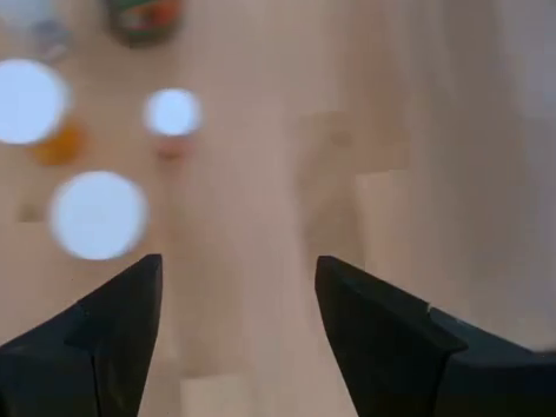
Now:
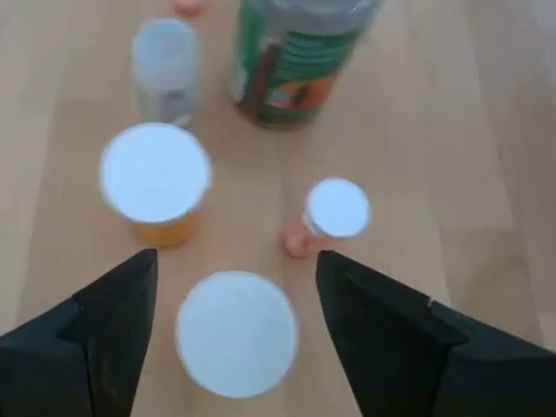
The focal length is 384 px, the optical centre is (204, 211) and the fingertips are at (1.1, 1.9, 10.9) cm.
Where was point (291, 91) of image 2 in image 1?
[137, 13]
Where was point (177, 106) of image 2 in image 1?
[45, 38]
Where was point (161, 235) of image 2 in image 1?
[54, 152]
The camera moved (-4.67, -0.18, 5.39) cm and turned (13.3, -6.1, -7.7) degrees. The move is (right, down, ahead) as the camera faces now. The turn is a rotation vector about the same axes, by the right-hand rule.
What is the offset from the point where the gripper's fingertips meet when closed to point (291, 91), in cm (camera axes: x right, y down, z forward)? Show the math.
Match in image 1: (137, 13)
Lens distortion: small
Corrected for the turn = (137, 13) rotated by (-13.3, 6.1, 7.7) degrees = (201, 113)
Disparity in x = 201 - 291 = -90 px
Pixels from centre = 201 - 204 = -3 px
Depth = (focal length × move right - pixels from centre × move ahead) / disparity = (384 × (-4.67) - (-3) × 5.39) / (-90) = (-1793.28 - (-16.17)) / (-90) = -1777.11 / (-90) = 19.7 cm
Right of the camera = (x - centre x) × depth / focal length = (291 - 204) × 19.7 / 384 = 4.5 cm
Down from the camera = (y - centre y) × depth / focal length = (91 - 211) × 19.7 / 384 = -6.2 cm
Offset = (right, down, depth) - fingertips = (4.5, -6.2, 19.7) - (1.1, 1.9, 10.9) = (3.4, -8.1, 8.8) cm
Between the fingers? no
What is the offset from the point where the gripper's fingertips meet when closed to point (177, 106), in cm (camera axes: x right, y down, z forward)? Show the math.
Match in image 1: (45, 38)
Lens distortion: small
Corrected for the turn = (45, 38) rotated by (-13.3, 6.1, 7.7) degrees = (117, 126)
Disparity in x = 117 - 177 = -60 px
Pixels from centre = 117 - 204 = -87 px
Depth = (focal length × move right - pixels from centre × move ahead) / disparity = (384 × (-4.67) - (-87) × 5.39) / (-60) = (-1793.28 - (-468.93)) / (-60) = -1324.35 / (-60) = 22.1 cm
Right of the camera = (x - centre x) × depth / focal length = (177 - 204) × 22.1 / 384 = -1.6 cm
Down from the camera = (y - centre y) × depth / focal length = (106 - 211) × 22.1 / 384 = -6.0 cm
Offset = (right, down, depth) - fingertips = (-1.6, -6.0, 22.1) - (1.1, 1.9, 10.9) = (-2.7, -7.9, 11.2) cm
Between the fingers? no
